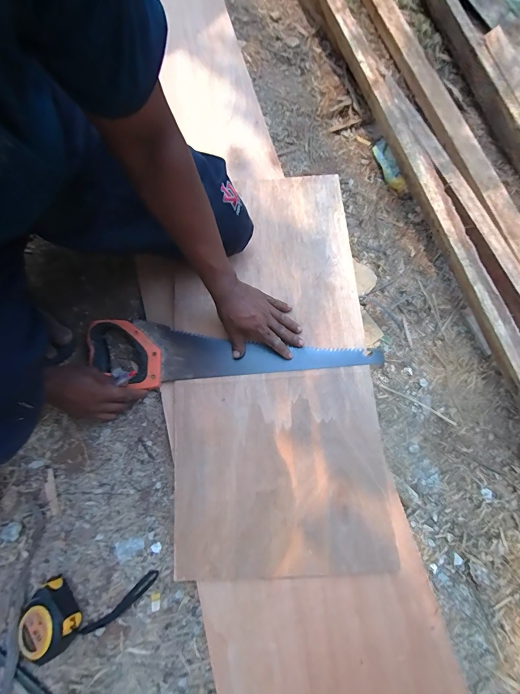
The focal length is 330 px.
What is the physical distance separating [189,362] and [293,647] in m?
0.46

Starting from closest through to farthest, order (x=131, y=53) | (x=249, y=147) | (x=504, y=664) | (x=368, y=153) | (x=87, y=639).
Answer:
(x=131, y=53) → (x=87, y=639) → (x=504, y=664) → (x=249, y=147) → (x=368, y=153)

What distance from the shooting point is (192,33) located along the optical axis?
31.76 inches

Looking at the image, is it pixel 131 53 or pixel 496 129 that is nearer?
pixel 131 53

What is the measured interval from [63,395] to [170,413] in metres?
0.16

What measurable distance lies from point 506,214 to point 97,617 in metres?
1.08

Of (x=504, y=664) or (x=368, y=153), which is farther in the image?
(x=368, y=153)

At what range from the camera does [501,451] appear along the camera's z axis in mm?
627

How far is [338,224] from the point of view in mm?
647

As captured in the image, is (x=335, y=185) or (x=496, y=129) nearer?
(x=335, y=185)

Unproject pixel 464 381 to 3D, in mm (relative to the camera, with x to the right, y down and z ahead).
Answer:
(407, 69, 648)

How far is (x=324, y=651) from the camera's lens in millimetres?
469

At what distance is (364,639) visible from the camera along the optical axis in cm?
47.3

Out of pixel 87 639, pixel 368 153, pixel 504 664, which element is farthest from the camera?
pixel 368 153

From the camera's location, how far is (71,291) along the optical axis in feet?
2.04

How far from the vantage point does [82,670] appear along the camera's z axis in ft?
1.49

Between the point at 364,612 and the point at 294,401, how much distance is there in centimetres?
32.2

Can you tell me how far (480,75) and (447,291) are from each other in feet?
2.11

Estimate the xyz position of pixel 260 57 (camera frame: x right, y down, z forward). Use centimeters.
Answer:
(0.2, -79.0, 89.0)

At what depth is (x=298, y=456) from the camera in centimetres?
53.1

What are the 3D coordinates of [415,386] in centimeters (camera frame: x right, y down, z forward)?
(30.3, 7.7, 63.7)

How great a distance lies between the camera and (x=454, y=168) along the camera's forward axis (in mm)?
743

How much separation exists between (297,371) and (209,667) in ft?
1.50
